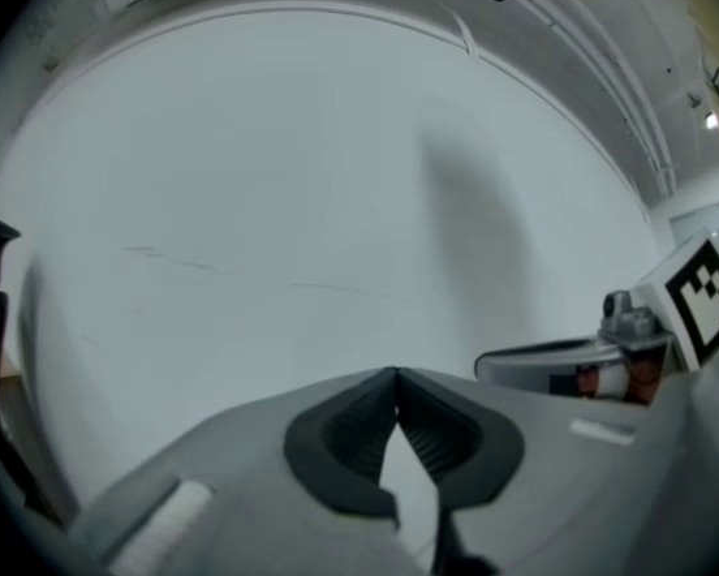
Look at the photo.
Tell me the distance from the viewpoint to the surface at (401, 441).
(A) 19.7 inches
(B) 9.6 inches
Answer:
B
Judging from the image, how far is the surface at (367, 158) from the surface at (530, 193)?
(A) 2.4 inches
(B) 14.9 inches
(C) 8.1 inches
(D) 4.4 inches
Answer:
B
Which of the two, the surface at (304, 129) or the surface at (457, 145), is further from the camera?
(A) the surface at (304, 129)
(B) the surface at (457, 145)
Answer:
B
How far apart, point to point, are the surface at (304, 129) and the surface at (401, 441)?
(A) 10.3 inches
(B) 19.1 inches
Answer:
B
